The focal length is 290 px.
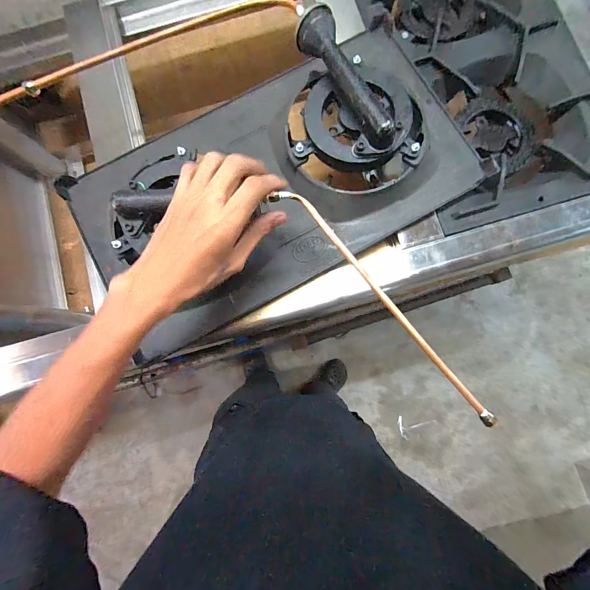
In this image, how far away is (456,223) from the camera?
0.414 meters

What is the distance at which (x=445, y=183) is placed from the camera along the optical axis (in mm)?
405

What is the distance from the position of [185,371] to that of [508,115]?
1368 millimetres

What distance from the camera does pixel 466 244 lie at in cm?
40.6

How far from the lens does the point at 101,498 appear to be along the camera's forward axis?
1505mm

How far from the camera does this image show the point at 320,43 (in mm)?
343

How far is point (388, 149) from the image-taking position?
353mm

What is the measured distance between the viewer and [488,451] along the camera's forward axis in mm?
1346

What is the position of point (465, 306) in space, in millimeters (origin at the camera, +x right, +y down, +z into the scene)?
(806, 56, 1386)

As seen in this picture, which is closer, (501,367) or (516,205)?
(516,205)

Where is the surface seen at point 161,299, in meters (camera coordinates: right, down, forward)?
(-0.115, 0.004, 0.251)

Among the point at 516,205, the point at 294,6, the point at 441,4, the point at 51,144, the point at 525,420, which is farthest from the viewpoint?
the point at 525,420

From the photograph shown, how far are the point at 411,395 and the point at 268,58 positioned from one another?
1407mm

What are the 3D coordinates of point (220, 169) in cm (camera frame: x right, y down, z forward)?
(-6.4, -10.8, 25.0)

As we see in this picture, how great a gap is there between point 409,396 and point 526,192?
114.9 cm

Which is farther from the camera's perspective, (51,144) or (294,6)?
(51,144)

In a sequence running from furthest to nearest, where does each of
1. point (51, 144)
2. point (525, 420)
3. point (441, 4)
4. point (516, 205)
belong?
point (525, 420) → point (51, 144) → point (441, 4) → point (516, 205)

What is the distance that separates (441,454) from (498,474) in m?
0.279

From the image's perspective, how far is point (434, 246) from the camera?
0.408 metres

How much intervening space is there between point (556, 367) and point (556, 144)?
129.8 cm

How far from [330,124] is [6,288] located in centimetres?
57.6

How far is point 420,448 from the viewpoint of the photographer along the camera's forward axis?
131.4 centimetres
